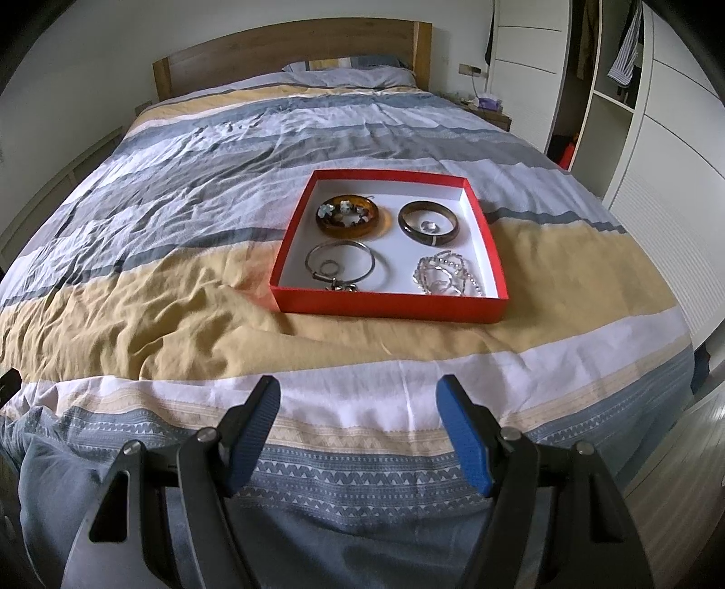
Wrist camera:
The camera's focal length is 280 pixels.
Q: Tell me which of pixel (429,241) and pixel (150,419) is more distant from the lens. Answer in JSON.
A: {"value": "pixel (429,241)"}
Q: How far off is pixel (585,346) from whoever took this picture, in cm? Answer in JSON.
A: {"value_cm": 20.5}
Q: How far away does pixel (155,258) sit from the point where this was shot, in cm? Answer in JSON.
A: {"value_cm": 28.9}
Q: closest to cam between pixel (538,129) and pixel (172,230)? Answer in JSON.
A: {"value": "pixel (172,230)"}
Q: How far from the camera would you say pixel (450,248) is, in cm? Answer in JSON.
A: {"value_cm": 29.9}
